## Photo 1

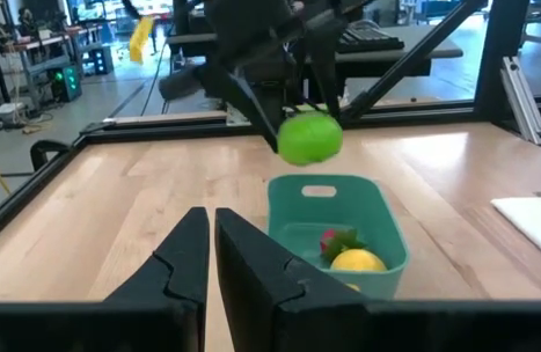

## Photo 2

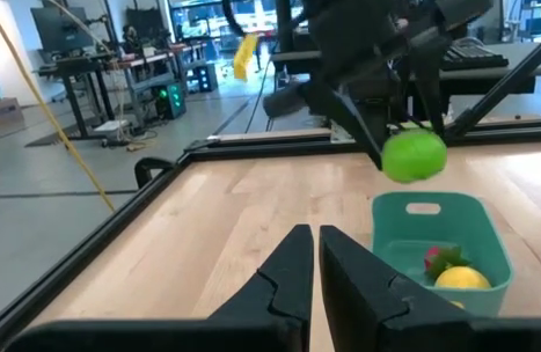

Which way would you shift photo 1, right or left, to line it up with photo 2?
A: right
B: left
A
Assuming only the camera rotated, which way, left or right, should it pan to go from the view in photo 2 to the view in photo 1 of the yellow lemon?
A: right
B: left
A
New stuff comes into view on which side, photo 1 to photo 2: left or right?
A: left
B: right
A
